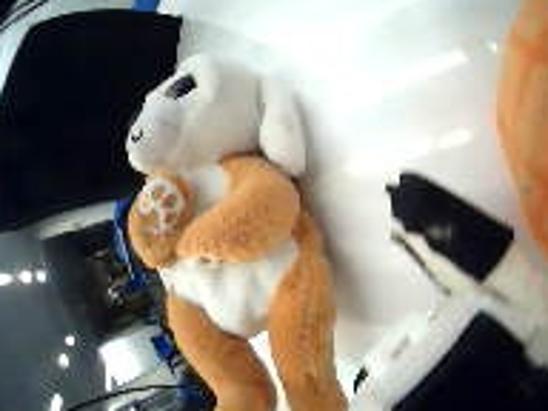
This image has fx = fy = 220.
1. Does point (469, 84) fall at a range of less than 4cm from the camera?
No.
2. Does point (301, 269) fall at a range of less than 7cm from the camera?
No.
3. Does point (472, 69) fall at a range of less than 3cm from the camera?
No.
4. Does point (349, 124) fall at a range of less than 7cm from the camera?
No.
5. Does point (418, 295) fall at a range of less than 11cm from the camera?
Yes.
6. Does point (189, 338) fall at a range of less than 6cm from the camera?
No.
